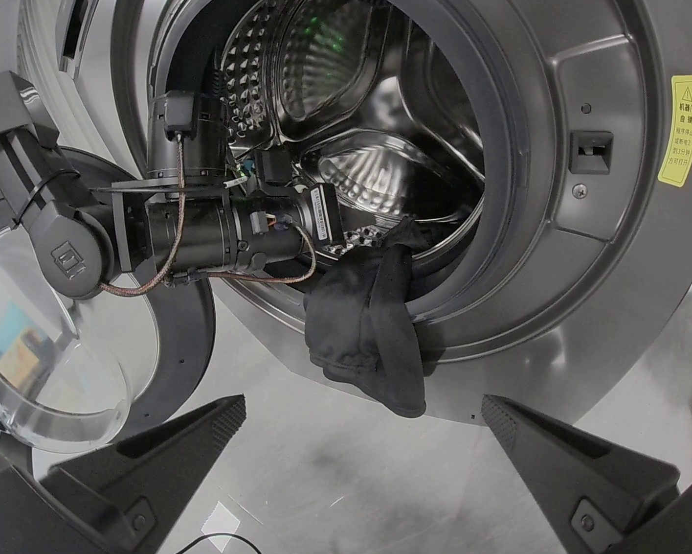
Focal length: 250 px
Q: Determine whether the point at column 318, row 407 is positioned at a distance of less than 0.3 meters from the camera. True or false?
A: False.
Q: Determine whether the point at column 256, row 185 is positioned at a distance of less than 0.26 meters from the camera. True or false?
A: True.
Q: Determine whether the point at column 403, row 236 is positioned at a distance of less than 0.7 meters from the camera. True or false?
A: True.
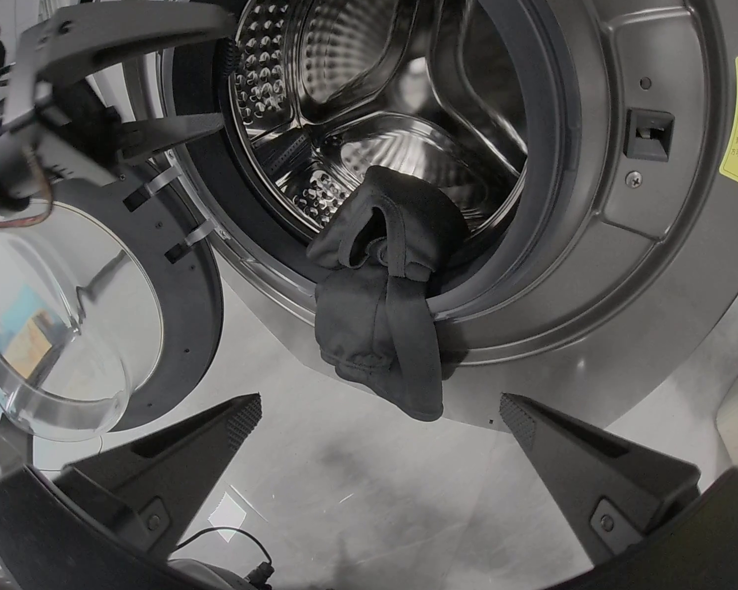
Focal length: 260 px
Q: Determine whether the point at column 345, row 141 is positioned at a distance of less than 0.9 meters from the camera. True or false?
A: True.
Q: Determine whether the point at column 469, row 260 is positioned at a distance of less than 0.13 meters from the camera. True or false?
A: False.
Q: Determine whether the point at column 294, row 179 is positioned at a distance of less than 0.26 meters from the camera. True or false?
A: False.
